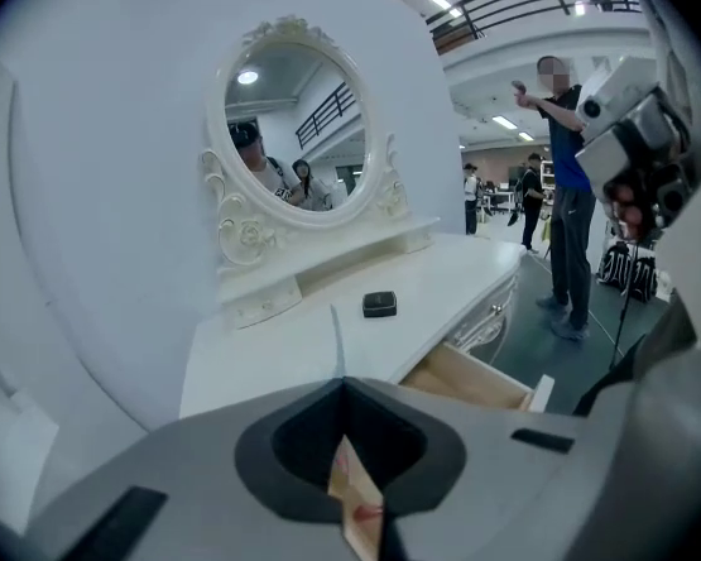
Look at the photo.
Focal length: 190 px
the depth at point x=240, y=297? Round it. That's 36 centimeters.
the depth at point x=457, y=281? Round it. That's 42 centimeters.
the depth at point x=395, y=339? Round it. That's 30 centimeters.
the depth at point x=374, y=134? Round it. That's 57 centimeters.
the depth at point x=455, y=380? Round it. That's 32 centimeters.
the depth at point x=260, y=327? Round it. That's 39 centimeters.
